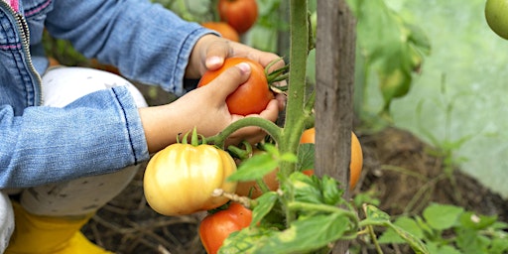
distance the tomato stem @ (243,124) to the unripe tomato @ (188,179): 2.9 in.
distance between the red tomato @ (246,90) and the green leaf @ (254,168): 8.6 in.
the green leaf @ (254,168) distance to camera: 32.6 in.
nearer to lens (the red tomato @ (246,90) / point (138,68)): The red tomato @ (246,90).
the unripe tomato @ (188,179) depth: 36.6 in.
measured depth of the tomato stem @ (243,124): 37.7 in.
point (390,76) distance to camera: 33.0 in.
